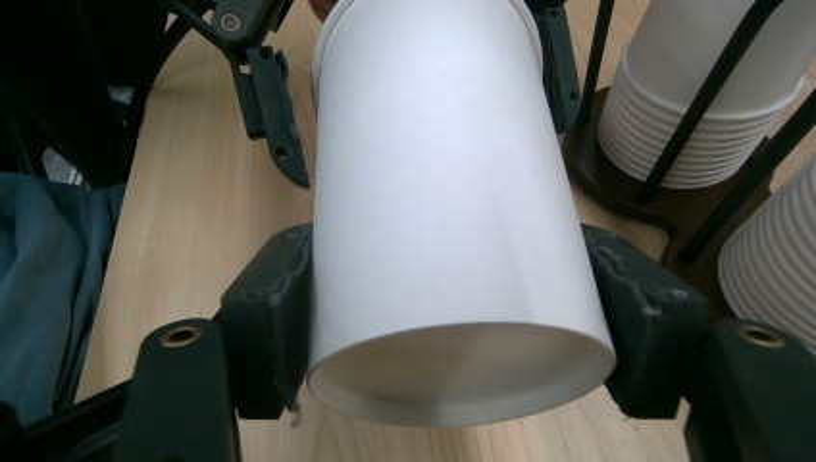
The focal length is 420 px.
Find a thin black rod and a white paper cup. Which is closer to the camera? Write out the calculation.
Thin black rod: pixel (701, 101), depth: about 16.1 cm
White paper cup: pixel (487, 266), depth: about 6.2 cm
Compare the depths: 6.2 < 16.1
Answer: white paper cup
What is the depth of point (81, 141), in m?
0.377
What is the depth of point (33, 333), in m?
0.212
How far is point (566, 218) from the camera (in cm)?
7.4
